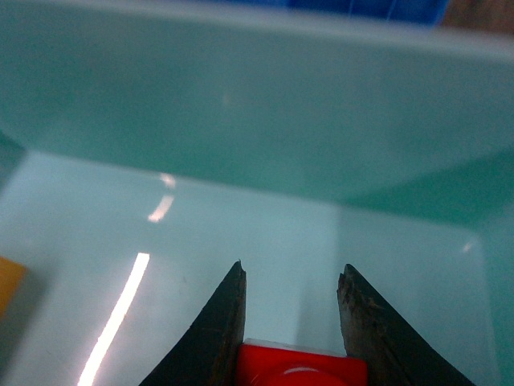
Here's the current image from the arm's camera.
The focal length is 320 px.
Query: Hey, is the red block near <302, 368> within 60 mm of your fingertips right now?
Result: Yes
